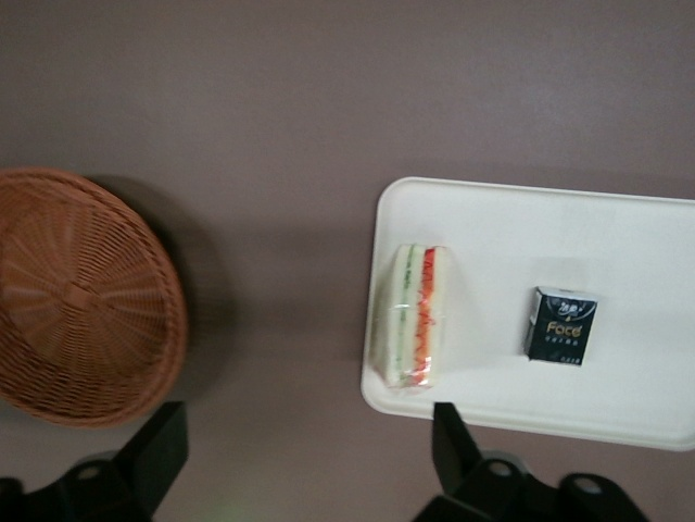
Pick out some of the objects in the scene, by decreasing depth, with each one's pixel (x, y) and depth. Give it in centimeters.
- brown wicker basket: [93, 328], 49.3 cm
- white plastic tray: [634, 384], 44.9 cm
- small black box: [560, 321], 41.2 cm
- wrapped sandwich: [411, 314], 39.5 cm

